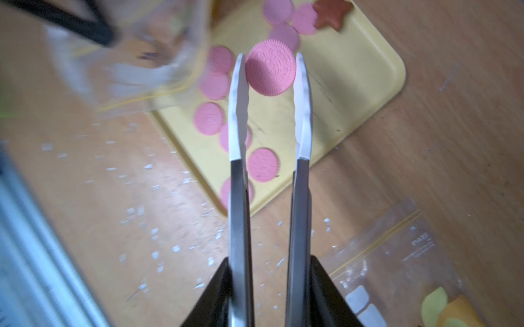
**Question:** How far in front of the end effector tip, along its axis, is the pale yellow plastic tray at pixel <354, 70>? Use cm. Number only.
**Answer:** 21.6

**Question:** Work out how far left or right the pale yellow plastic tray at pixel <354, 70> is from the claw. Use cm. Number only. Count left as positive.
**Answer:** -12.0

